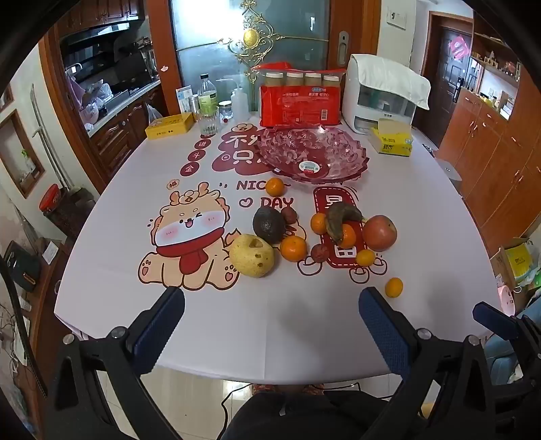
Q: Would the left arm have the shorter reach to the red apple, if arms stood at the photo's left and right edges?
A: No.
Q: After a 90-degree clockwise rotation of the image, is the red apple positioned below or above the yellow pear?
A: Below.
